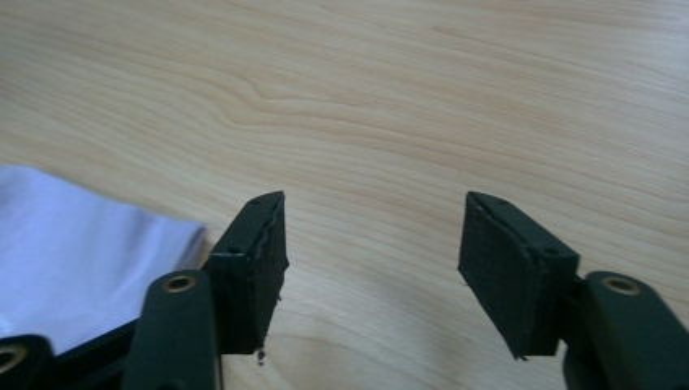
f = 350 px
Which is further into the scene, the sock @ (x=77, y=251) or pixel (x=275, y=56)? Depth comparison of the sock @ (x=77, y=251) and pixel (x=275, y=56): the farther is pixel (x=275, y=56).
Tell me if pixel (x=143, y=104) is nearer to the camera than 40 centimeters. yes
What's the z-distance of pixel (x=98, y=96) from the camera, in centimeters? Pixel (x=98, y=96) sits 23.0 centimeters from the camera.
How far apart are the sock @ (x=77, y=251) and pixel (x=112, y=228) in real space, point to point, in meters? Measured point to point, the sock @ (x=77, y=251) and pixel (x=112, y=228) are 0.018 meters apart.
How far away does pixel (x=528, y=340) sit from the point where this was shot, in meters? Pixel (x=528, y=340) is at a depth of 0.073 meters.
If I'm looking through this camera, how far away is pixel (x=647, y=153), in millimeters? In camera coordinates, pixel (x=647, y=153) has a depth of 165 millimeters.
